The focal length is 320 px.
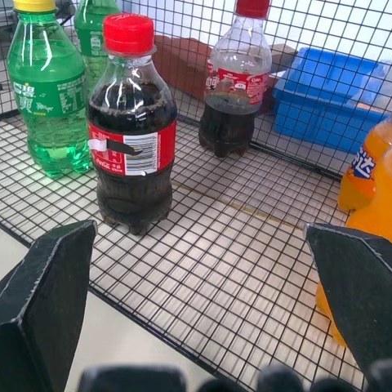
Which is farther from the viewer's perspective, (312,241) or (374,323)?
(312,241)

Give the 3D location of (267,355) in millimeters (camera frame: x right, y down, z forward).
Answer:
(44, 100, 201)

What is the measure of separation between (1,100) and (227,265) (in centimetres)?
37.1

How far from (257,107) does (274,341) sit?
0.23 meters

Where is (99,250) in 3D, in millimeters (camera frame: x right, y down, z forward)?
(-76, 43, 247)

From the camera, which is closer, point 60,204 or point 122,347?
point 122,347

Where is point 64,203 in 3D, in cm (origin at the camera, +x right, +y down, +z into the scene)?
(-11.8, 0.7, 28.2)

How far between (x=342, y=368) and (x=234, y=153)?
0.787ft

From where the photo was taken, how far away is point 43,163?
299 mm

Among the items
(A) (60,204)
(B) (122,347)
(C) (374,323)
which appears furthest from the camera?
(A) (60,204)

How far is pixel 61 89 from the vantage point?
0.26m

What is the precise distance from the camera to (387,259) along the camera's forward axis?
0.07 m

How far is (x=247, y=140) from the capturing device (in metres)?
0.37

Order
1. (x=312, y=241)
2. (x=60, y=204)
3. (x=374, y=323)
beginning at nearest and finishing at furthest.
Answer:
1. (x=374, y=323)
2. (x=312, y=241)
3. (x=60, y=204)

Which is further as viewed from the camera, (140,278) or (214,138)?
(214,138)

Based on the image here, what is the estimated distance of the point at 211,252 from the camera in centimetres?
26.0

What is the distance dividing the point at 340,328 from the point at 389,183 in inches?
4.15

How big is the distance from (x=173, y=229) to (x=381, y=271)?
8.36 inches

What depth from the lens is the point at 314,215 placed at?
0.31 metres

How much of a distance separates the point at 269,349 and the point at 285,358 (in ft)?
0.04

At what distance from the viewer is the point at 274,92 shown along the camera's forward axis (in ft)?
1.34

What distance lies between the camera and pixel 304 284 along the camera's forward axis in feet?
0.81

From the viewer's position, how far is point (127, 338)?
0.20 meters
